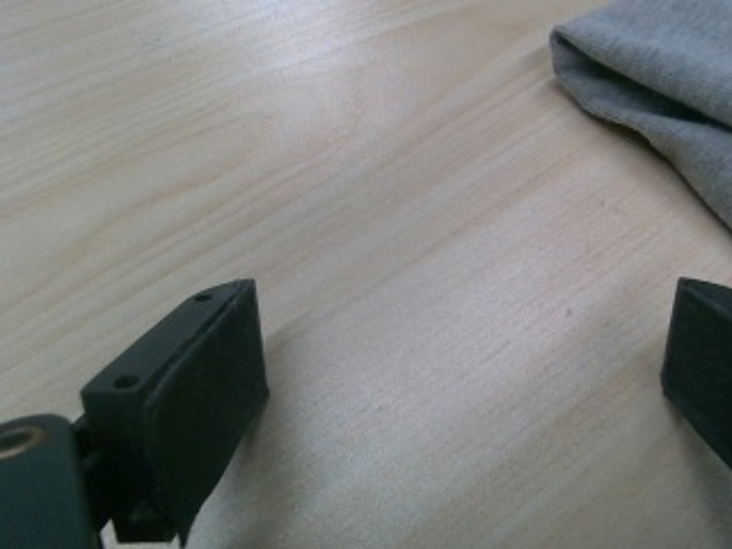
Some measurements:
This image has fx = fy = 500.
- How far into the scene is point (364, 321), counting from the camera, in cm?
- About 11.1 cm.
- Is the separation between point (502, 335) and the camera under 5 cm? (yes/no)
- No.
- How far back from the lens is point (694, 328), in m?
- About 0.077 m.
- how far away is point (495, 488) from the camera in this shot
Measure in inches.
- About 3.6 in.
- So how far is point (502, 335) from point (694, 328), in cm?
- About 3.8 cm.
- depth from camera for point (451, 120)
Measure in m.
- About 0.137 m.
